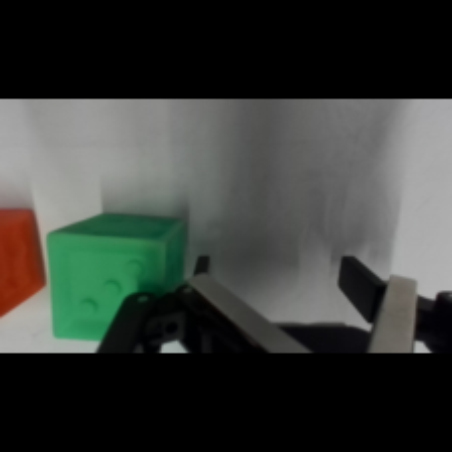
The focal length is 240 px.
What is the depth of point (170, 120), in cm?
14.0
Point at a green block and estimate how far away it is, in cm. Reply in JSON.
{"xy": [95, 263], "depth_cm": 11.1}
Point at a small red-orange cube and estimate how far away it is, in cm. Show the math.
Location: (21, 257)
Edge pixels: (22, 210), (22, 301)
Span in pixels = 301 - 210 = 91 px
Actual span ≈ 5.2 cm
Distance from the camera = focal length · actual span / span in pixels = 240 · 5.2 / 91 = 13.7 cm
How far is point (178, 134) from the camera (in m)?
0.142
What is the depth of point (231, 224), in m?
0.153
